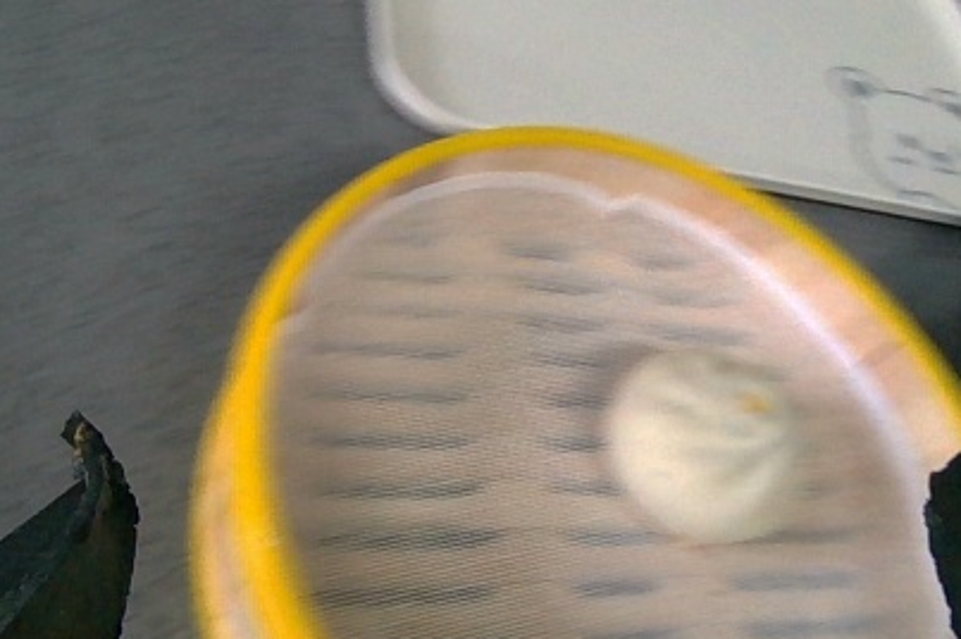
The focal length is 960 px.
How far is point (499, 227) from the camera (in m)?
0.308
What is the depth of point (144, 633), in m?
0.235
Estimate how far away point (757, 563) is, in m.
0.278
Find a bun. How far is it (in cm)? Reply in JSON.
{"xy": [702, 444], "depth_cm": 25.7}
